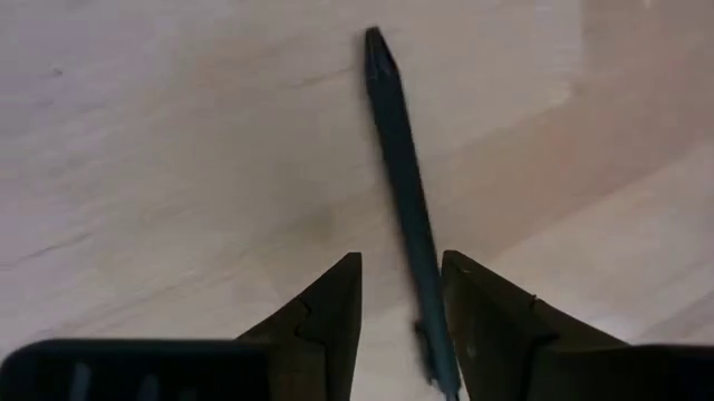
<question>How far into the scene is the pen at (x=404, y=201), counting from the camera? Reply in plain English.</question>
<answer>Depth: 120mm.</answer>
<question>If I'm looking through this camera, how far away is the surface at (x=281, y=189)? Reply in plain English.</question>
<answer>That's 110mm.</answer>
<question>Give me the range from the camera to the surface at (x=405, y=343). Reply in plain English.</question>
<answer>The depth is 145mm.</answer>
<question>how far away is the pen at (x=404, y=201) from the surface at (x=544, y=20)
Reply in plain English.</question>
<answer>Somewhere around 79mm.</answer>
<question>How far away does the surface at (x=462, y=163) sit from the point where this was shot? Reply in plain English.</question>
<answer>Roughly 128mm from the viewpoint.</answer>
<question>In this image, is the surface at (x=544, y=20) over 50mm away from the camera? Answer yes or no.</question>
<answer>Yes</answer>
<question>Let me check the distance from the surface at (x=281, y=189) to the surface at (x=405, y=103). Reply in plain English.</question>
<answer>46mm or so.</answer>
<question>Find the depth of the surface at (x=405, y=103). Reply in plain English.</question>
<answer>About 110mm.</answer>
